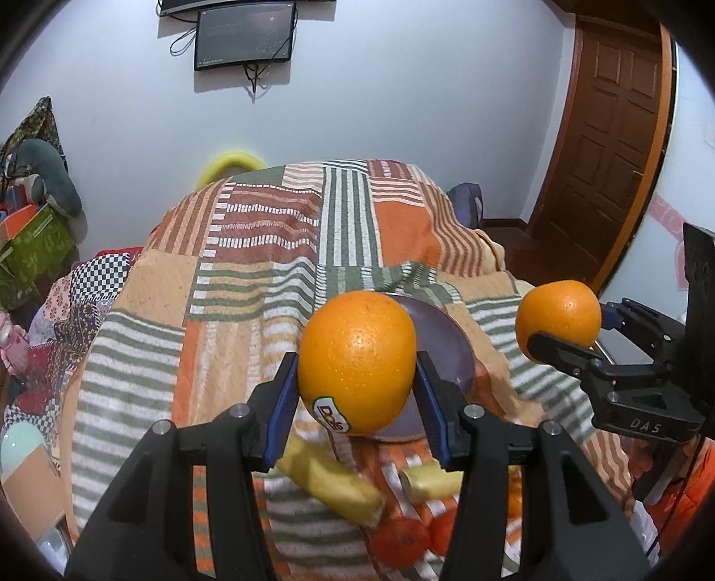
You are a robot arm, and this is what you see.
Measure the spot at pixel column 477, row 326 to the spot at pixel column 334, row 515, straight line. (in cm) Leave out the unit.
29.0
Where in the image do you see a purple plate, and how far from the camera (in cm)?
column 442, row 339, 32.1 centimetres
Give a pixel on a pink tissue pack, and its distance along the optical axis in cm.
No pink tissue pack in this image
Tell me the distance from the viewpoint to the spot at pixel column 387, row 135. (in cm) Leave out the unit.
122.5
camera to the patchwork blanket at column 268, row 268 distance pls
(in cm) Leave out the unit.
38.5
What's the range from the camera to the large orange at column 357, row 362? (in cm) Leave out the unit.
9.2
